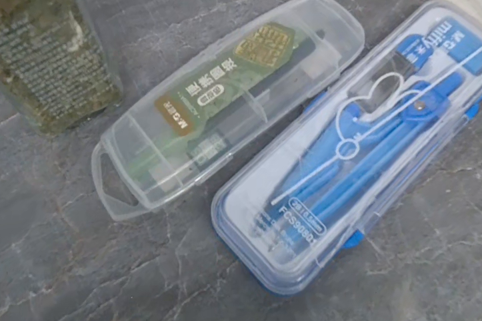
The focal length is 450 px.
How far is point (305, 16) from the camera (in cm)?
21.8
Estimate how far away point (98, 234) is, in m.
0.189
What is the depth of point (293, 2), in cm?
22.4
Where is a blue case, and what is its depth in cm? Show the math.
Position in the image: (298, 208)
Edge pixels: (318, 96), (405, 187)
Span in pixels = sqrt((405 - 318)^2 + (187 - 96)^2) = 126 px
Real span: about 5.3 cm
Depth = focal length * real span / span in pixels = 450 * 5.3 / 126 = 18.9 cm
